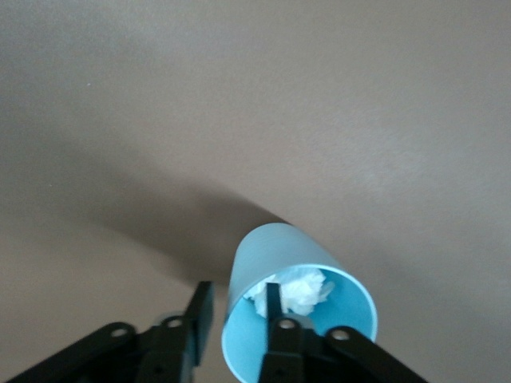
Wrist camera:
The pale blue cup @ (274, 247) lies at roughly 16.9 cm from the camera.
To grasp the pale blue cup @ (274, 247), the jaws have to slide right.
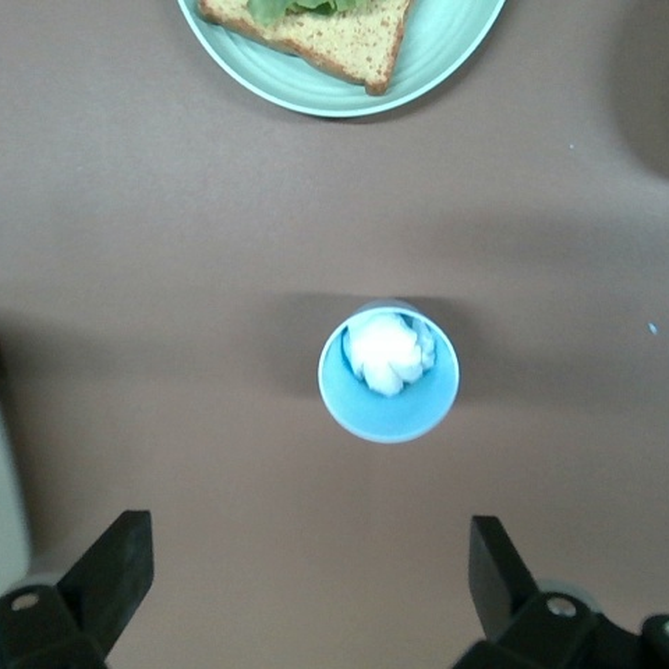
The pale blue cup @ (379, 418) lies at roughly 32.7 cm from the camera.
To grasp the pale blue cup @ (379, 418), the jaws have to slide right.
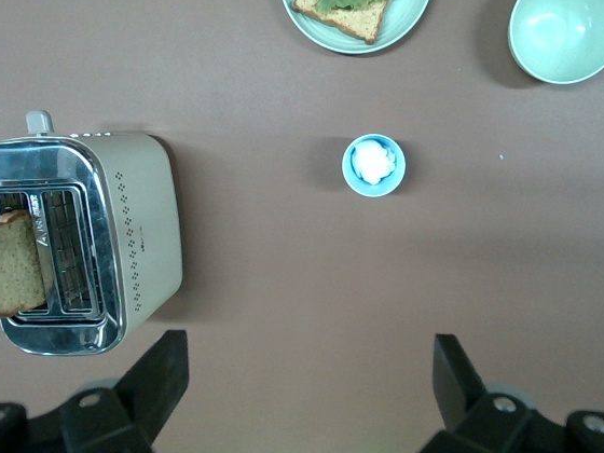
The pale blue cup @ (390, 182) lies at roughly 54.1 cm from the camera.
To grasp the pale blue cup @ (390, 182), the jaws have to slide right.
